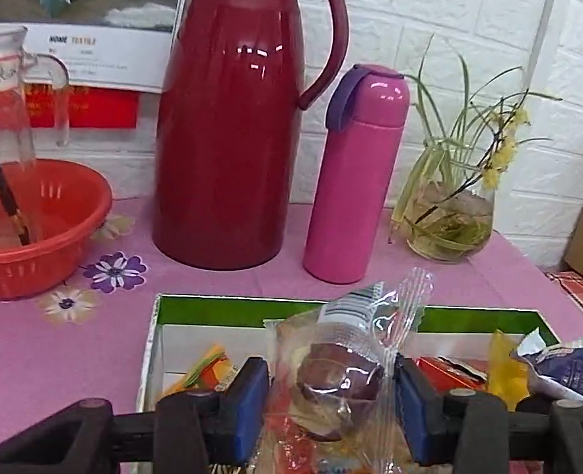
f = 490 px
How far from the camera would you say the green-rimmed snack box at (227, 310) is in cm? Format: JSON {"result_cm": 30.3}
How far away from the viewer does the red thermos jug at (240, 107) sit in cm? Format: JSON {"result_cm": 39.9}
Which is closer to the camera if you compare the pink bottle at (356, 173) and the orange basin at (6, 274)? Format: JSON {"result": "orange basin"}
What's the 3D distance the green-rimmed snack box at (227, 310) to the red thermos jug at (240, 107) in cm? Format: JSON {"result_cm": 18.0}
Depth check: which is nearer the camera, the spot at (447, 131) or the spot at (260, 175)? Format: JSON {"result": "spot at (260, 175)"}
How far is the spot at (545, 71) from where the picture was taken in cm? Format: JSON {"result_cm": 56.1}
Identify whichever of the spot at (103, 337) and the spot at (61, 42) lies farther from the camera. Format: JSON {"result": "spot at (61, 42)"}
